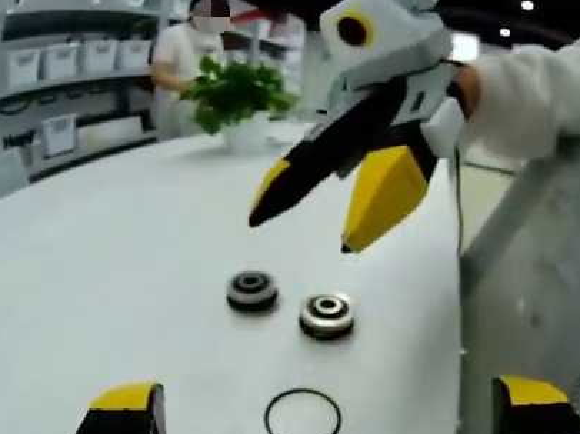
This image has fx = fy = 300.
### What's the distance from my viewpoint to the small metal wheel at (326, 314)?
Roughly 8.6 in.

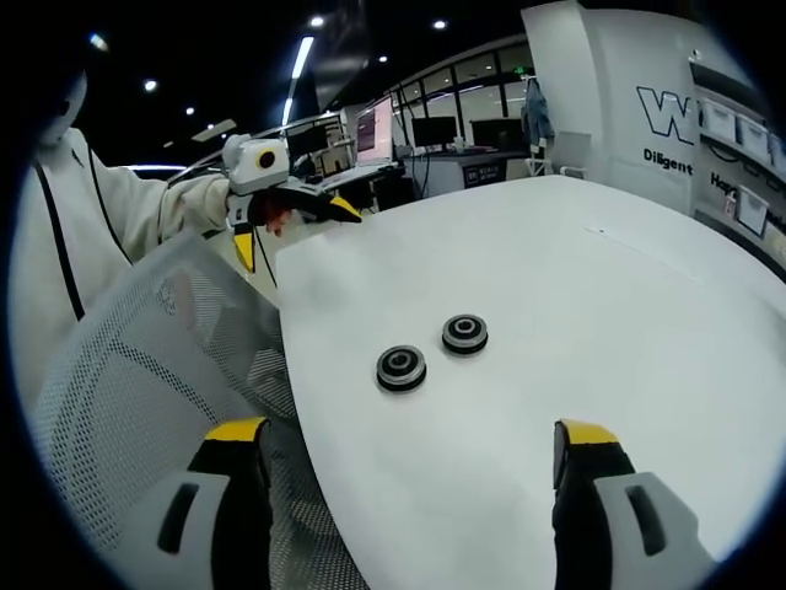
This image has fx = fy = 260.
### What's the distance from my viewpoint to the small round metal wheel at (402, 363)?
Roughly 8.5 in.

